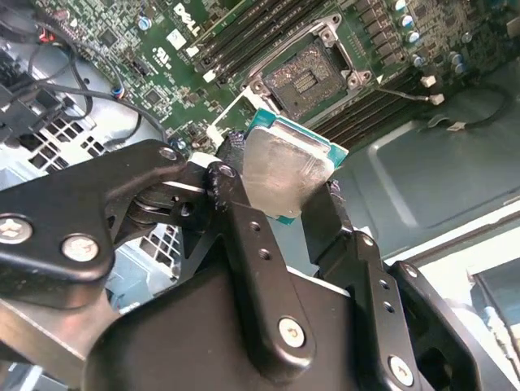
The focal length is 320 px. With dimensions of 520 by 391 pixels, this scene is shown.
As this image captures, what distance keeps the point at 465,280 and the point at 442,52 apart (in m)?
0.28

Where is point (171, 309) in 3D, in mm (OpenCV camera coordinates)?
(-17, 22, 61)

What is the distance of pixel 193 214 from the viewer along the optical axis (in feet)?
0.35

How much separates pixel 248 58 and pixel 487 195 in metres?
0.21

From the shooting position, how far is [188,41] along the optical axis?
0.27 metres

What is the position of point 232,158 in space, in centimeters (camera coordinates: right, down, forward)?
(-1.1, -1.5, 13.4)

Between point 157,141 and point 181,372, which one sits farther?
point 157,141

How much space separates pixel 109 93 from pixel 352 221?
10.05 inches

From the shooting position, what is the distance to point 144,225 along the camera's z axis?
0.327ft

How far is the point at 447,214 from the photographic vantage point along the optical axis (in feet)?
0.72

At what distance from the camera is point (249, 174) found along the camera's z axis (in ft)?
0.48

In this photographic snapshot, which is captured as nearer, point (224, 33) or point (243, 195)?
point (243, 195)

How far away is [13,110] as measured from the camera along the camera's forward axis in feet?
0.76

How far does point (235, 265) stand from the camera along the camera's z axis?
76mm

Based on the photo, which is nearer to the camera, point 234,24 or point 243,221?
point 243,221

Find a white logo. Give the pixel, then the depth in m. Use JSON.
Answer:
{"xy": [184, 18], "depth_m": 0.262}

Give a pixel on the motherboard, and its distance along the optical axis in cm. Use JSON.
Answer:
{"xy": [97, 32], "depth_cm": 26.8}

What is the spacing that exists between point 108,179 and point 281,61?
0.768ft

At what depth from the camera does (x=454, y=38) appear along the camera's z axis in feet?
0.88
